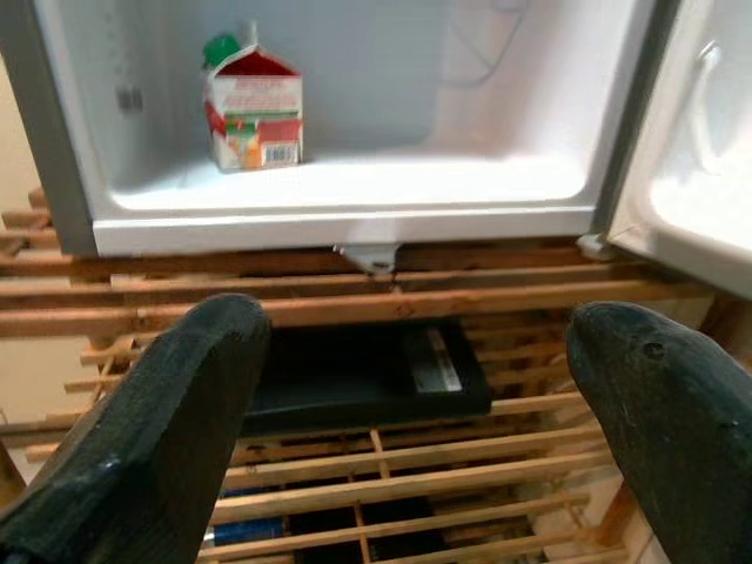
**Does a 0.04 metres opening suffice to grasp the juice carton near x=254, y=91 across its width? (Y/N)**
N

**Which is nearer to us in this shot, the fridge near x=465, y=120 or the juice carton near x=254, y=91?**
The juice carton

**What is the distance between the camera and the green cap near x=223, y=46? Round it.**
0.35 metres

